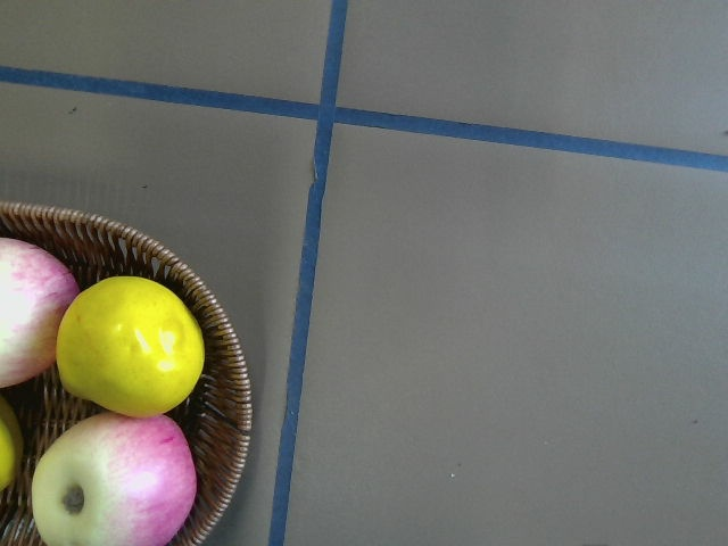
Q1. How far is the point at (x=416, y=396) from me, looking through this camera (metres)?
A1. Its depth is about 0.351 metres.

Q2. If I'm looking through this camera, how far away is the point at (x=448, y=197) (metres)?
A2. The camera is 0.342 metres from the point at (x=448, y=197).

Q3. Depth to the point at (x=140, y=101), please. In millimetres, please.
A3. 336 millimetres, roughly.

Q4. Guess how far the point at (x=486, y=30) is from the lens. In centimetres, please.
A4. Estimated at 33.6 centimetres.

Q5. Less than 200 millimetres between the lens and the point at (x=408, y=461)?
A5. Nope

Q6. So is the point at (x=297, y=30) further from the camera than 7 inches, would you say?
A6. Yep

